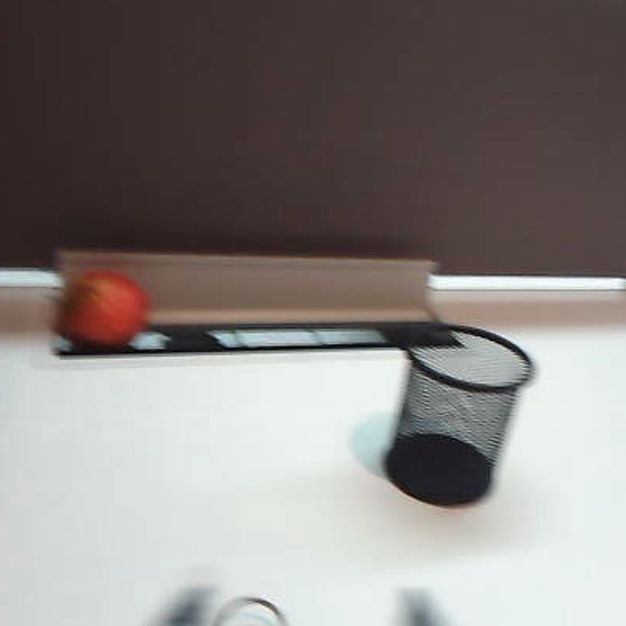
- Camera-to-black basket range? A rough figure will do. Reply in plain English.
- The distance from the camera to the black basket is 17 in.
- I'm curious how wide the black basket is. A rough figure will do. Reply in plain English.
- Edge to edge, the black basket spans 3 in.
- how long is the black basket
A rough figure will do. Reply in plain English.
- The estimated length of the black basket is 5 in.
